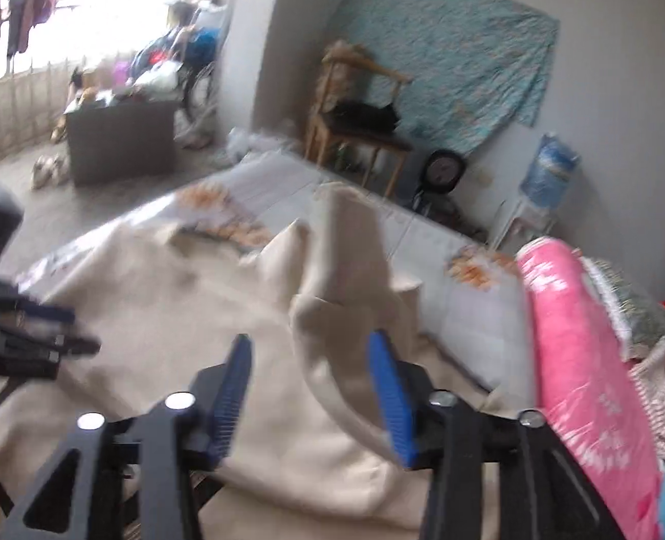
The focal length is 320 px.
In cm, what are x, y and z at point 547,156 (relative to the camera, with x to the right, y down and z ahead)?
(114.0, -57.8, 128.8)

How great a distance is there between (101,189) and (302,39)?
1.373 meters

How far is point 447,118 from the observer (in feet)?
5.299

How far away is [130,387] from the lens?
19.4 centimetres

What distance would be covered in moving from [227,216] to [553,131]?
1.833 m

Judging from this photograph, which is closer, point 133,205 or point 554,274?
point 554,274

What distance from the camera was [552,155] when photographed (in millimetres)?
1264

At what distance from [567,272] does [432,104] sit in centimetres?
148.9

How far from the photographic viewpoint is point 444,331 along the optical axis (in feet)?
1.168

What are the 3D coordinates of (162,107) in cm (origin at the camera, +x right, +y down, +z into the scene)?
(-76.3, -74.4, 114.2)

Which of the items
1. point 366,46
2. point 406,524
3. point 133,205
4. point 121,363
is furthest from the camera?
point 366,46

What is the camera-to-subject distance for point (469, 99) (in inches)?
59.09

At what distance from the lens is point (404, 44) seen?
147.3 centimetres

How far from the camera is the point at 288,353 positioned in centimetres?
27.0

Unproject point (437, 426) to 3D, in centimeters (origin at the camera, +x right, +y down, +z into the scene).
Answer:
(2.7, 4.0, 7.0)

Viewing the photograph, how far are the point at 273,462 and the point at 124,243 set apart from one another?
0.900ft

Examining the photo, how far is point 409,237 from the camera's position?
50.5 cm

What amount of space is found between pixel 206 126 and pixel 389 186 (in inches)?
45.38

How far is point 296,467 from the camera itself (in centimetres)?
19.6

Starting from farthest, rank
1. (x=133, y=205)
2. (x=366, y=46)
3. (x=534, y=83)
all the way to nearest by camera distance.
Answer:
(x=366, y=46) → (x=534, y=83) → (x=133, y=205)

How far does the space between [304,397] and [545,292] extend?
484mm

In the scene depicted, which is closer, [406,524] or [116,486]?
[116,486]

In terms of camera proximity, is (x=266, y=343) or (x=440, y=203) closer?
(x=266, y=343)
